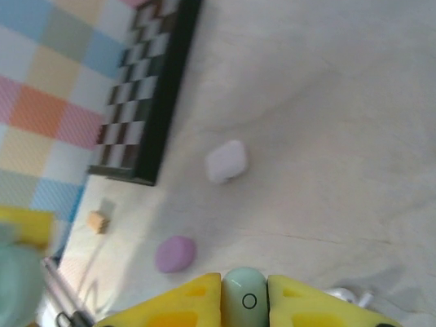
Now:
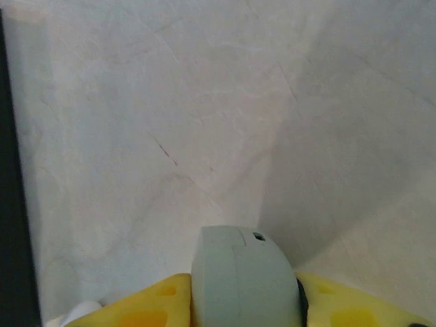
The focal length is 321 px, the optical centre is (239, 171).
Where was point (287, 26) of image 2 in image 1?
[408, 17]
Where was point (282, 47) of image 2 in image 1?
[404, 24]
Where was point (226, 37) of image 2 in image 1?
[379, 19]
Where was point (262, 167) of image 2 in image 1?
[382, 65]
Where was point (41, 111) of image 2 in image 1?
[225, 48]
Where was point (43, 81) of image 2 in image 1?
[235, 32]
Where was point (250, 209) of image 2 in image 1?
[371, 81]
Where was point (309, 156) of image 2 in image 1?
[405, 59]
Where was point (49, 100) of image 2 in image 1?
[236, 42]
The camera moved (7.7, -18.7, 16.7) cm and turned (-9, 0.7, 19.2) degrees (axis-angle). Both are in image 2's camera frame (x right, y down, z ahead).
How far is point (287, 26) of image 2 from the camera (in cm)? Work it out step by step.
In image 1: (408, 17)
Lens distortion: small
With the camera's turn undone = (408, 17) rotated by (9, -0.7, -19.2) degrees = (346, -103)
Shift in y = -103 - 26 = -129 px
Pixels from centre = -103 - 171 = -274 px
Depth = (focal length × move down - pixels from centre × move ahead) / shift = (321 × (-18.7) - (-274) × 16.7) / (-129) = (-6002.7 - (-4575.8)) / (-129) = -1426.9 / (-129) = 11.1 cm
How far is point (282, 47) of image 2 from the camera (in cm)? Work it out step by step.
In image 1: (404, 24)
Lens distortion: small
With the camera's turn undone = (404, 24) rotated by (9, -0.7, -19.2) degrees = (344, -93)
Shift in y = -93 - 47 = -140 px
Pixels from centre = -93 - 171 = -264 px
Depth = (focal length × move down - pixels from centre × move ahead) / shift = (321 × (-18.7) - (-264) × 16.7) / (-140) = (-6002.7 - (-4408.8)) / (-140) = -1593.9 / (-140) = 11.4 cm
